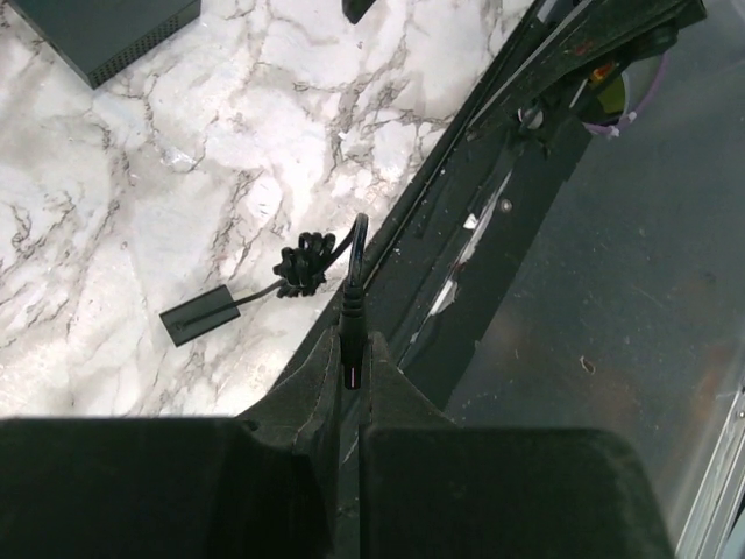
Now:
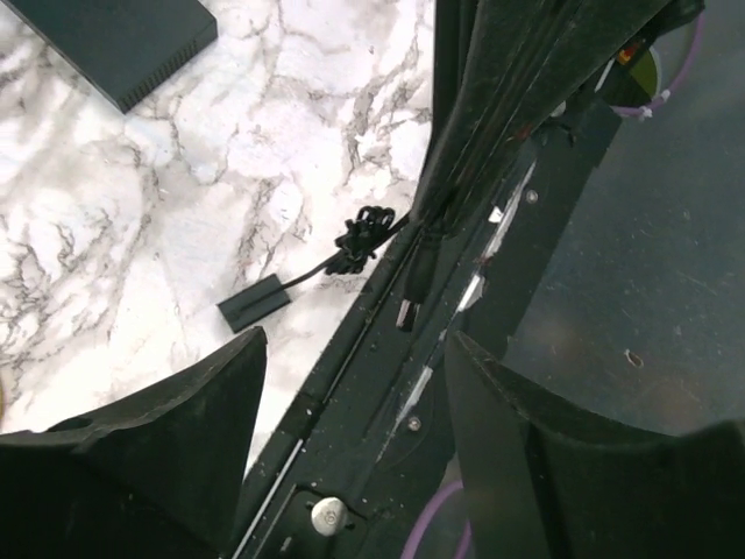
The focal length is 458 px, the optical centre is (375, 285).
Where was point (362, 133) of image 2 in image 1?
[346, 130]
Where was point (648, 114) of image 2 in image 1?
[616, 133]
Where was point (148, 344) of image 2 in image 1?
[112, 338]
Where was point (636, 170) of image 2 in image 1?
[601, 186]
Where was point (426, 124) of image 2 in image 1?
[410, 125]
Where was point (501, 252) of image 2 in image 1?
[474, 258]
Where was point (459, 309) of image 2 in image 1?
[431, 312]
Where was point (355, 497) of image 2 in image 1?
hidden
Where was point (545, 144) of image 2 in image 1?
[521, 155]
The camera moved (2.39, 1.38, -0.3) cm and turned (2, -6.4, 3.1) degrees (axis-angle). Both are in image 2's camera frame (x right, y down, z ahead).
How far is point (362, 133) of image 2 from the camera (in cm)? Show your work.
Same point in image 1: (346, 130)
Lens distortion: small
With the camera's turn undone = (346, 130) rotated by (-2, 6.4, -3.1) degrees = (389, 148)
Disparity in x = 389 - 362 = 27 px
Pixels from centre = 389 - 375 = 14 px
Depth = (focal length · move right - pixels from centre · move ahead) / disparity = (458 · 2.39 - 14 · (-0.3)) / 27 = (1094.62 - (-4.2)) / 27 = 1098.82 / 27 = 40.7 cm
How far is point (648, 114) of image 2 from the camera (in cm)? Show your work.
Same point in image 1: (616, 133)
Lens distortion: small
With the camera's turn undone = (616, 133) rotated by (-2, 6.4, -3.1) degrees = (673, 126)
Disparity in x = 673 - 648 = 25 px
Pixels from centre = 673 - 375 = 298 px
Depth = (focal length · move right - pixels from centre · move ahead) / disparity = (458 · 2.39 - 298 · (-0.3)) / 25 = (1094.62 - (-89.4)) / 25 = 1184.02 / 25 = 47.4 cm
